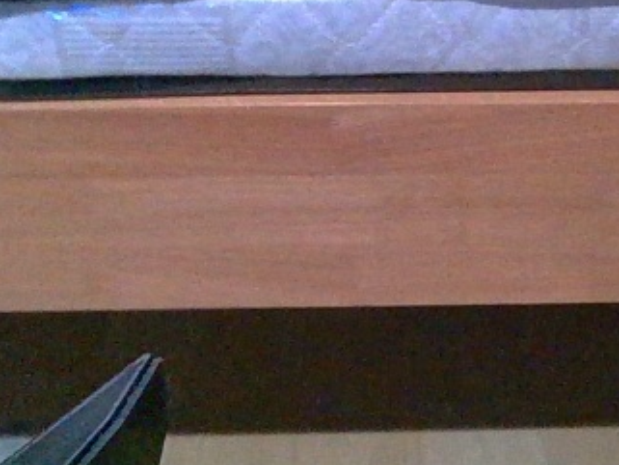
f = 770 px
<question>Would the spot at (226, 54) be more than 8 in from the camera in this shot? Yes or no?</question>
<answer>Yes.</answer>
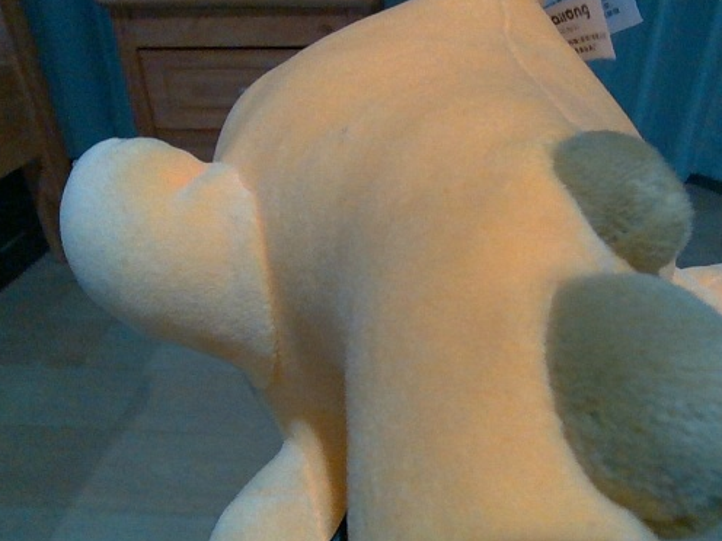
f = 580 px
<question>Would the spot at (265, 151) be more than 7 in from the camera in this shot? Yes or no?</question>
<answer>No.</answer>
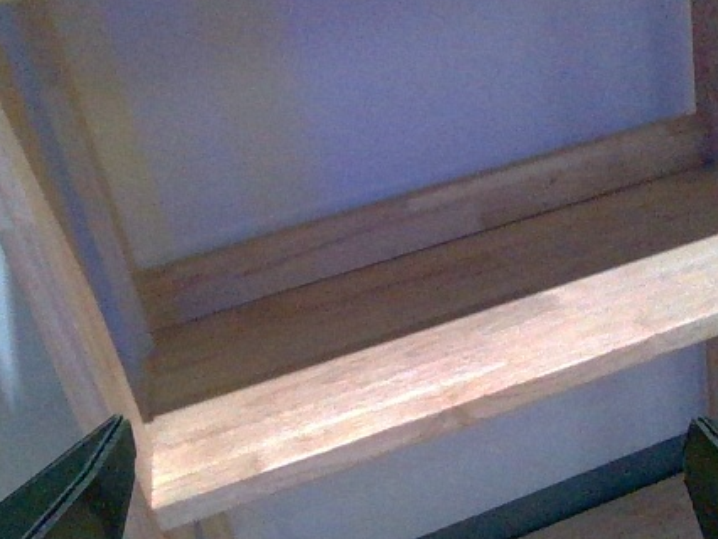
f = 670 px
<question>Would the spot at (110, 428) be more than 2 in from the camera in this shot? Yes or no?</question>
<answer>Yes.</answer>
